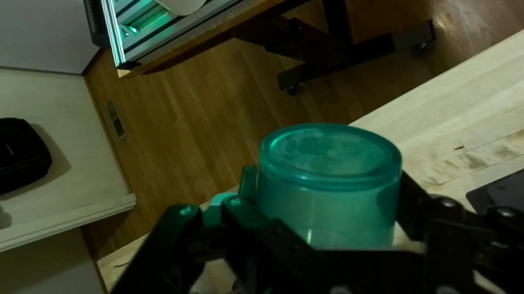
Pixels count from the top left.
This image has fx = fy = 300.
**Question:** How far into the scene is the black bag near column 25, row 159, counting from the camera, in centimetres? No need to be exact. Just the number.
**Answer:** 188

